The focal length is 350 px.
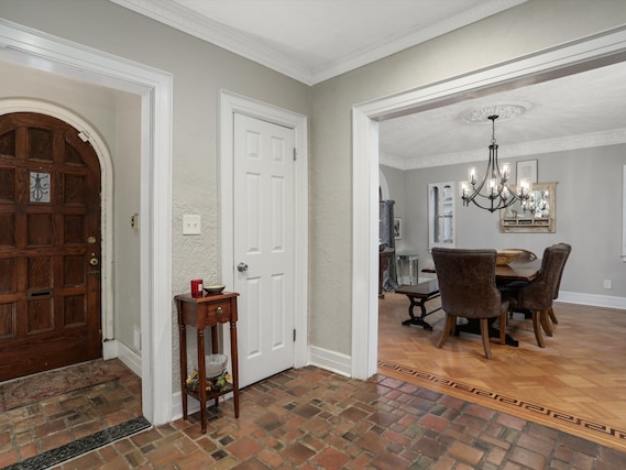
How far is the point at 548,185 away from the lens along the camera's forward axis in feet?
18.9

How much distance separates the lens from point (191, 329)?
2346mm

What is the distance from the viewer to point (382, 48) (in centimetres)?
263

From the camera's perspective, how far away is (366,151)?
9.17ft

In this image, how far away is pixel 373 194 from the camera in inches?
112

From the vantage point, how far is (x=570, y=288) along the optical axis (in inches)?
224

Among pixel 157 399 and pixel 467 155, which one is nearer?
pixel 157 399

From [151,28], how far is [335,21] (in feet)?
3.85

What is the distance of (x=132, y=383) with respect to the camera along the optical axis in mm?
2706

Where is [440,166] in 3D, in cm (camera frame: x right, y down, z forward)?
(252, -135, 694)

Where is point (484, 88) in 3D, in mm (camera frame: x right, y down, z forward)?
(1091, -932, 2236)

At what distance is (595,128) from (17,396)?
24.0ft

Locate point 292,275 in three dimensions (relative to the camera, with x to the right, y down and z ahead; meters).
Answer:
(-0.18, 0.35, 3.00)

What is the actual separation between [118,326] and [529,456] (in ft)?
10.6

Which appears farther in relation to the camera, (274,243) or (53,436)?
(274,243)

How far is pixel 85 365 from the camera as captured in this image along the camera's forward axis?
9.79 ft

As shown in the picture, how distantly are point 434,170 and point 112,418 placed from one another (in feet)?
21.6

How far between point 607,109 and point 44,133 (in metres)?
6.05

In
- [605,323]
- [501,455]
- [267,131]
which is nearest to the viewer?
[501,455]

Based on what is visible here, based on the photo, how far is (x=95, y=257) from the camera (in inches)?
122

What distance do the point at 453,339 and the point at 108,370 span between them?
3.45 m

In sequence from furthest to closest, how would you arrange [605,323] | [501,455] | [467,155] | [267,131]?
[467,155], [605,323], [267,131], [501,455]

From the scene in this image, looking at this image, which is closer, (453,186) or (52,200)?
(52,200)
